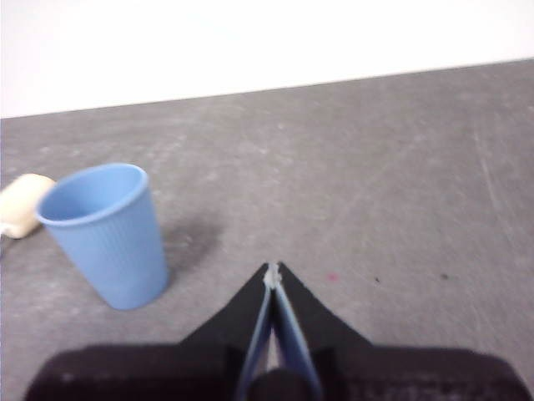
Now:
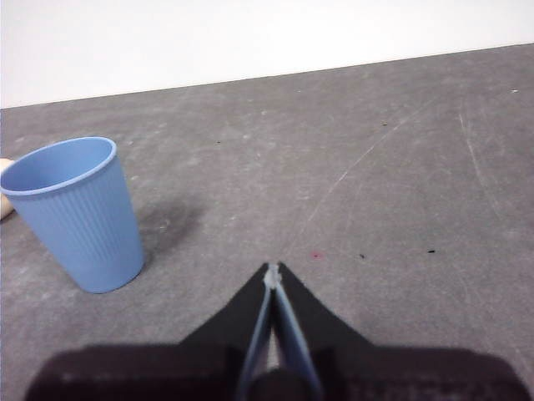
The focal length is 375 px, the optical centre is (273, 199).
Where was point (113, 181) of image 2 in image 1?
[141, 207]
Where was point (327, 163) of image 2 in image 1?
[343, 181]
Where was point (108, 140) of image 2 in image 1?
[138, 168]
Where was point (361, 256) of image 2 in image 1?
[376, 279]
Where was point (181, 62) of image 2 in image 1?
[199, 73]
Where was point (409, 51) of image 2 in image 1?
[425, 63]
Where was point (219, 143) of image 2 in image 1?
[237, 157]
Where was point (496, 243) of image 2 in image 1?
[509, 270]
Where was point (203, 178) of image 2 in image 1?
[222, 194]
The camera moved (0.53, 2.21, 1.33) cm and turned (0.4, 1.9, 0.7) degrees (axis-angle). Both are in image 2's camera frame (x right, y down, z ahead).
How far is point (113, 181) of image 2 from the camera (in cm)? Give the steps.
Match in image 1: (141, 207)
Lens distortion: small
Without the rotation = (141, 207) rotated by (-0.4, -1.9, -0.7) degrees = (127, 211)
Disparity in y = 211 − 181 = 30 px
Pixels from centre = 211 − 199 = 12 px
Depth = (focal length × move down − pixels from centre × move ahead) ÷ disparity = (375 × 2.21 − 12 × 1.33) ÷ 30 = (828.75 − 15.96) ÷ 30 = 812.79 ÷ 30 = 27.1 cm
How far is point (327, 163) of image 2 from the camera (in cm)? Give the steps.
Match in image 1: (343, 181)
Lens distortion: small
Without the rotation = (343, 181) rotated by (-0.4, -1.9, -0.7) degrees = (330, 183)
Disparity in y = 183 − 163 = 20 px
Pixels from centre = 183 − 199 = -16 px
Depth = (focal length × move down − pixels from centre × move ahead) ÷ disparity = (375 × 2.21 − (-16) × 1.33) ÷ 20 = (828.75 − (-21.28)) ÷ 20 = 850.03 ÷ 20 = 42.5 cm
